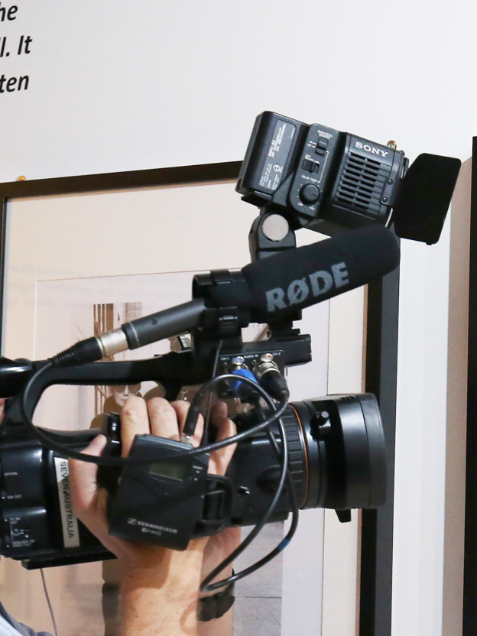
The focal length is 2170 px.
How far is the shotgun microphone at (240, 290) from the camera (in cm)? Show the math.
Opposite edges: (58, 354), (400, 257)
True size across the view: about 28.8 cm
Apparent size = sqrt((400 - 58)^2 + (354 - 257)^2) = 355 px
Distance from the camera = focal length * true size / apparent size = 2170 * 28.8 / 355 = 176.0 cm
